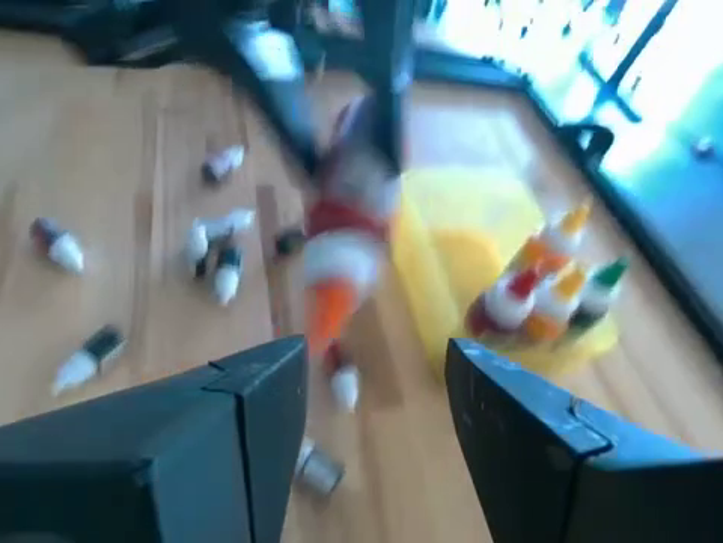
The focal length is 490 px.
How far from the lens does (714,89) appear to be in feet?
11.407

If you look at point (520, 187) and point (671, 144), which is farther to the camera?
point (671, 144)

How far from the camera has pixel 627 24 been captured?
336.5cm

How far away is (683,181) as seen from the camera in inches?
101.78

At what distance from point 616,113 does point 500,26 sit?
38.17 inches

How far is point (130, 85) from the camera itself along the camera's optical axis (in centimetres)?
49.4

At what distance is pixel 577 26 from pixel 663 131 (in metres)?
1.083

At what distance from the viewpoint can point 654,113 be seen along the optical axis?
3.028 meters

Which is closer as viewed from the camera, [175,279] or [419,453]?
[419,453]

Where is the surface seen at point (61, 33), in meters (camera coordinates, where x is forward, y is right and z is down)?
(0.514, -0.330, -0.260)

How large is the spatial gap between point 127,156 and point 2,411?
0.798ft

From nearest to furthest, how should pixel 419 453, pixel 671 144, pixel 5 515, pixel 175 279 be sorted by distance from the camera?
pixel 5 515 < pixel 419 453 < pixel 175 279 < pixel 671 144

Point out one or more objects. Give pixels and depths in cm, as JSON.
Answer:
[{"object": "bottles", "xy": [225, 278], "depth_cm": 35.6}]

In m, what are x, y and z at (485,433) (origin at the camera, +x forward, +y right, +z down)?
(0.085, 0.021, 0.028)

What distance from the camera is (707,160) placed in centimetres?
282.5

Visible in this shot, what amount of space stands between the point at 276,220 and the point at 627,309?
0.346 m

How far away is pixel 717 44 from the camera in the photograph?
3.853 meters

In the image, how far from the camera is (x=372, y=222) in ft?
0.525
